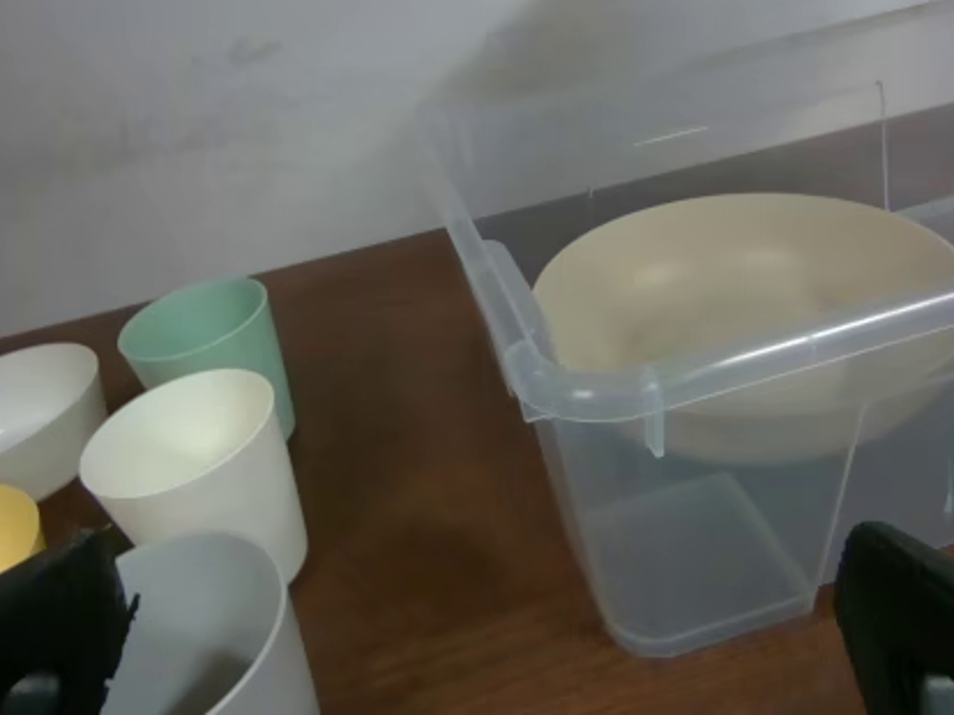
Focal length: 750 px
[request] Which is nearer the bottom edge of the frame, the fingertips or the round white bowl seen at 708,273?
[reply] The fingertips
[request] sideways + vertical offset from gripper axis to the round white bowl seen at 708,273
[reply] Right by 124 millimetres, down by 101 millimetres
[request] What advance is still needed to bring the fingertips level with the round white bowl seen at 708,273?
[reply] 319 millimetres
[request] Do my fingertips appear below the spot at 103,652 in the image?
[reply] No
